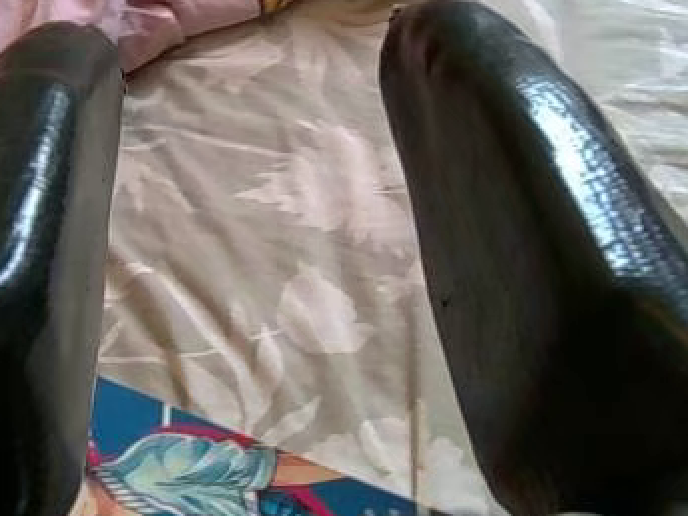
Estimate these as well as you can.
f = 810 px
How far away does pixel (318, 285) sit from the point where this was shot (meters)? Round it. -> 0.43 meters
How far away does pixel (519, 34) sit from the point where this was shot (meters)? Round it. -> 0.08 meters
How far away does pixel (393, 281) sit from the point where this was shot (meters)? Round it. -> 0.43 meters
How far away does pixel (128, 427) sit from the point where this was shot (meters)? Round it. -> 0.36 meters
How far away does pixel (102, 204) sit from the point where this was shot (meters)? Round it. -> 0.08 meters
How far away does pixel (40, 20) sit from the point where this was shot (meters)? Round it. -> 0.40 meters
